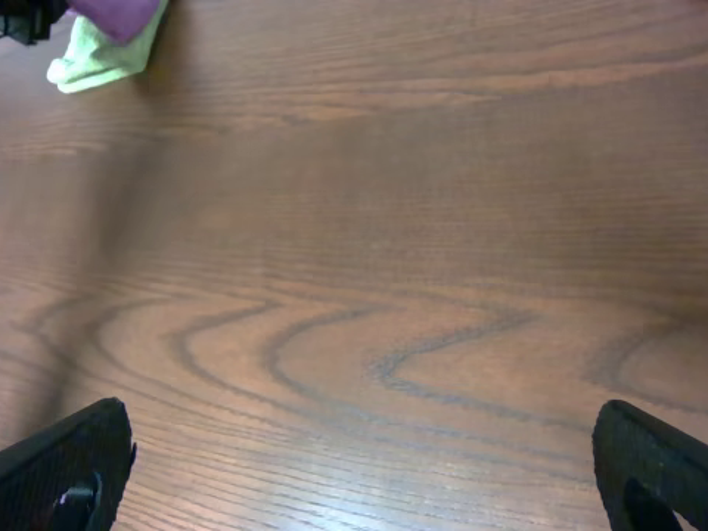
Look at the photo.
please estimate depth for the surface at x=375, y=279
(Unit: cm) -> 36.4 cm
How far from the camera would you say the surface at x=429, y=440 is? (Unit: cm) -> 30.6 cm
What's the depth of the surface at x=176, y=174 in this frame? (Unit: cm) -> 49.8 cm
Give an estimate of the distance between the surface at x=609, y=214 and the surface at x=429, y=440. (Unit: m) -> 0.189 m
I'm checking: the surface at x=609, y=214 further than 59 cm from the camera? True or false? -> false
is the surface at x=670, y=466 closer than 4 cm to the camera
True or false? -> false
